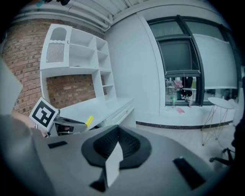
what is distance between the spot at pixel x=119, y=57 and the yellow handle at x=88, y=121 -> Approx. 52 inches.
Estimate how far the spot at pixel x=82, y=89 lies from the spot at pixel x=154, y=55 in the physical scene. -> Approx. 53 inches.
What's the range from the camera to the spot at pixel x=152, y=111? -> Approx. 41 inches.
